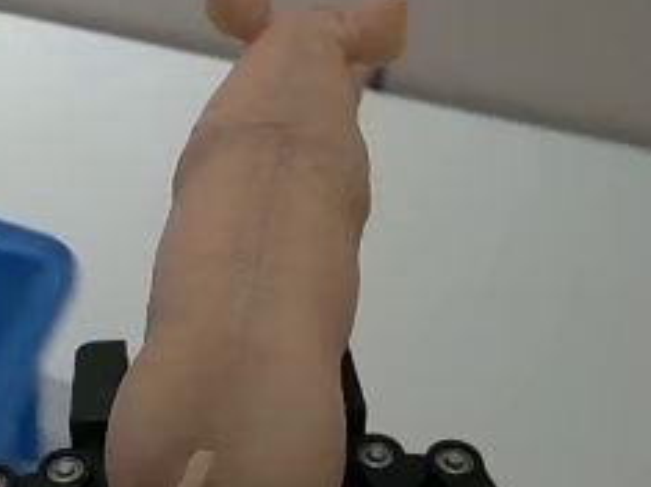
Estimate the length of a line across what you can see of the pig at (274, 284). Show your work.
Actual span ~ 2.8 cm
Edge pixels: (156, 264), (358, 299)
Span in pixels = sqrt((358 - 156)**2 + (299 - 264)**2) = 205 px
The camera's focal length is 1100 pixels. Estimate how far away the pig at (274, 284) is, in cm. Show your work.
Depth = focal length * actual span / span in pixels = 1100 * 2.8 / 205 = 15.0 cm
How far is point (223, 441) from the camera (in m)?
0.14
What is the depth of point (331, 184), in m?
0.16
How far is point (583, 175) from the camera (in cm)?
47.4
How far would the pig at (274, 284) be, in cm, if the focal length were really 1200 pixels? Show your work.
Depth = focal length * actual span / span in pixels = 1200 * 2.8 / 205 = 16.4 cm
